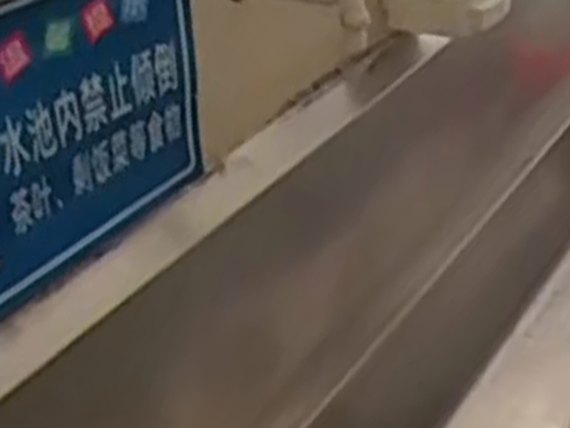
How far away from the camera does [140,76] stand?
0.806 meters

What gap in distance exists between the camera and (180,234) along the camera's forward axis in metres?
0.908

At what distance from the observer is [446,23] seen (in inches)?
43.81

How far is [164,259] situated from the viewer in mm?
889

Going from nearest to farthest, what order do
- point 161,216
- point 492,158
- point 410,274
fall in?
point 161,216 < point 410,274 < point 492,158

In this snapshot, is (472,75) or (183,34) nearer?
(183,34)

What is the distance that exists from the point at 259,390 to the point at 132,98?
1.152 feet

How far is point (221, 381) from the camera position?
3.227 feet

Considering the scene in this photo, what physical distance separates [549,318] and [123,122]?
0.869 meters

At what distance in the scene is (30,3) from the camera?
0.706 m

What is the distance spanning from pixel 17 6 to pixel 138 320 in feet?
0.889

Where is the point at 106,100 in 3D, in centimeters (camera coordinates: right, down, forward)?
(-12.3, -7.8, 78.2)

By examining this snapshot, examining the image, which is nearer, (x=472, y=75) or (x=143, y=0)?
(x=143, y=0)

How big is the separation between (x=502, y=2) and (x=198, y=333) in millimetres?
495

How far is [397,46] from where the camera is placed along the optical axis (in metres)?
1.150

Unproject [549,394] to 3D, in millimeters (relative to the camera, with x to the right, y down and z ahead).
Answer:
(329, 224, 1387)

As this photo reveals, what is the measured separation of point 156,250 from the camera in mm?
881

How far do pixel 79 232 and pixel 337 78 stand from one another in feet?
1.267

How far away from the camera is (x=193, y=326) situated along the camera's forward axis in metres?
0.939

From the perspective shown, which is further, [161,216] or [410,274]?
[410,274]

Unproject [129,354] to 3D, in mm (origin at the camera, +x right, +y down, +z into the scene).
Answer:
(-116, 105, 856)

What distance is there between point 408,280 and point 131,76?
1.985 feet

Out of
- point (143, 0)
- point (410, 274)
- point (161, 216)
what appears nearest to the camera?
point (143, 0)
